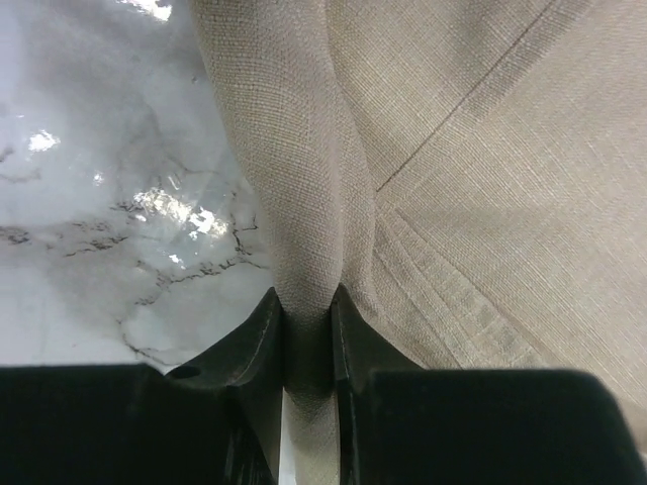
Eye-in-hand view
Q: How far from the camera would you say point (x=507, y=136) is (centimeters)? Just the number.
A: 14.1
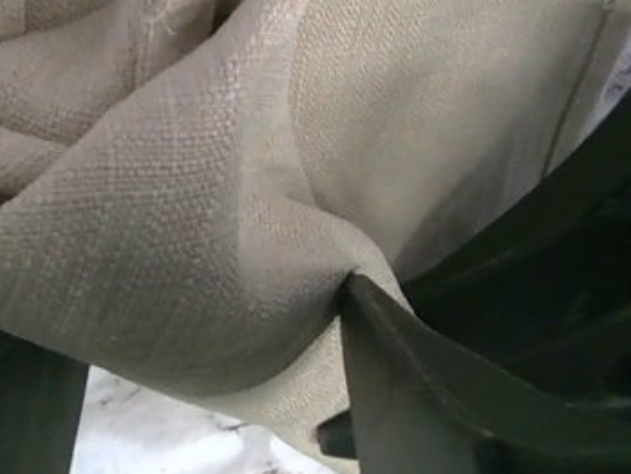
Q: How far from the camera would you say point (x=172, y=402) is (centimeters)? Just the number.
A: 18.9
